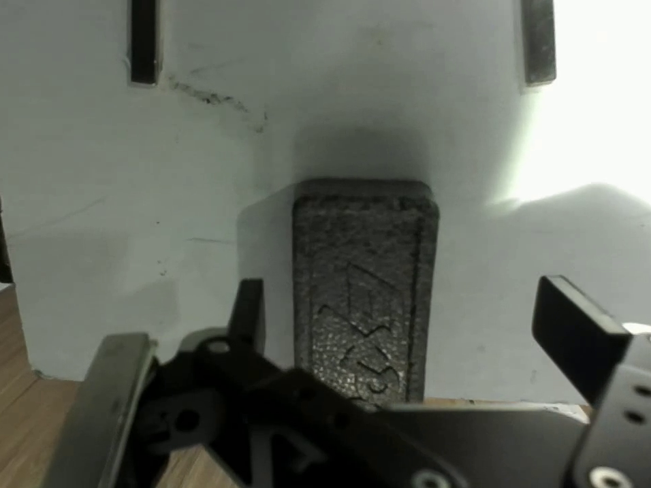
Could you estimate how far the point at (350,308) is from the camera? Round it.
18 centimetres
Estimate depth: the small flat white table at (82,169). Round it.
20 centimetres
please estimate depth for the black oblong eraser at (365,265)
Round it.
18 centimetres
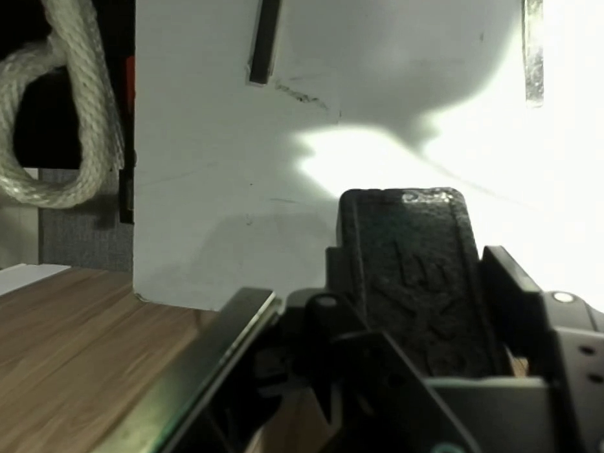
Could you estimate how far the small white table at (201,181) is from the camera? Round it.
27 centimetres
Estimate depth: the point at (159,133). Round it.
27 centimetres
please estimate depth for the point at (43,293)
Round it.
105 centimetres
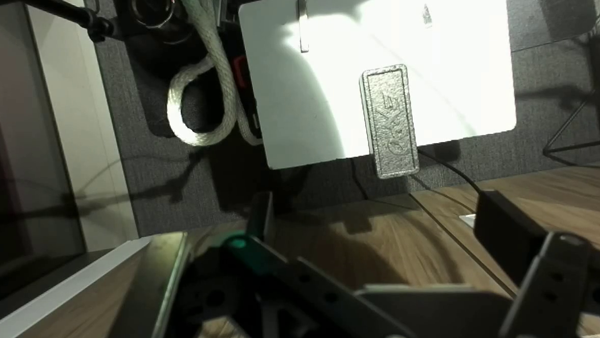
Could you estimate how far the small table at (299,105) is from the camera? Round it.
45 centimetres
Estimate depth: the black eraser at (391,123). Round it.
44 centimetres
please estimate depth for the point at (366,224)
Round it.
108 centimetres
